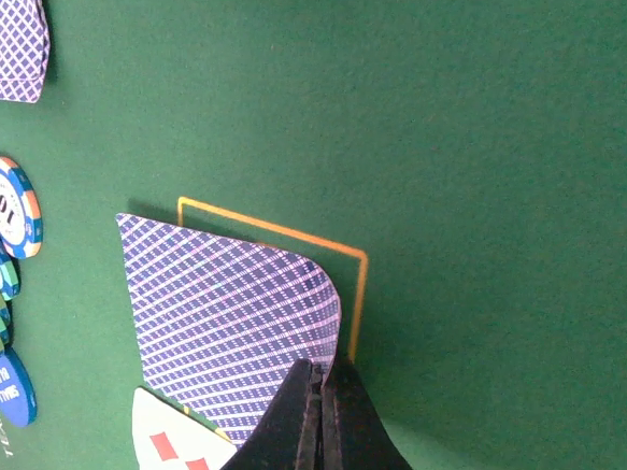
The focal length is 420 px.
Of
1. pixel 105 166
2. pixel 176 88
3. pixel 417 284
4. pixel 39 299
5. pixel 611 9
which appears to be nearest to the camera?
pixel 611 9

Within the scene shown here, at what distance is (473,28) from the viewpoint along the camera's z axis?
2.52 inches

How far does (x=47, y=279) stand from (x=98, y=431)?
0.067m

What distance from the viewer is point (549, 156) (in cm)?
6.3

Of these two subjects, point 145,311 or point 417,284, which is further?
point 145,311

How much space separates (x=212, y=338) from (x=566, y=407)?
0.083 m

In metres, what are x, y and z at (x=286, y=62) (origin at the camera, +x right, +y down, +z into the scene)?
(-0.005, -0.034, 0.083)

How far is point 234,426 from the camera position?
0.120 m

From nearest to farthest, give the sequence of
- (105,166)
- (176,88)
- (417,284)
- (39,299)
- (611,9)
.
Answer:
(611,9) → (417,284) → (176,88) → (105,166) → (39,299)

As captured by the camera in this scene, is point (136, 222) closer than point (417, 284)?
No

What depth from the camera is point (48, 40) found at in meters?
0.122

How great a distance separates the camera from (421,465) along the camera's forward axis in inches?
3.55

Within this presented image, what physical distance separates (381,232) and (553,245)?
0.030 metres

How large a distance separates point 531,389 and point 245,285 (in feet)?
0.211

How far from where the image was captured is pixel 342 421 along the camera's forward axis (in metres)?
0.066

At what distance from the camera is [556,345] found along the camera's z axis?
0.069 metres

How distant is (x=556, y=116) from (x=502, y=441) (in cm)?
5.9

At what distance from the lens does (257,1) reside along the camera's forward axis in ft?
0.274

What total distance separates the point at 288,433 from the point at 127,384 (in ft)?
0.367

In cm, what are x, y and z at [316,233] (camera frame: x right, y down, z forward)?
(0.1, 0.0, 9.0)

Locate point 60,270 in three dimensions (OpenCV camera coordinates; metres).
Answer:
(-0.095, 0.013, 0.158)

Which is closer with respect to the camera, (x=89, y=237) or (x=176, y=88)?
(x=176, y=88)

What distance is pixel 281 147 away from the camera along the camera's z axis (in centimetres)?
8.9
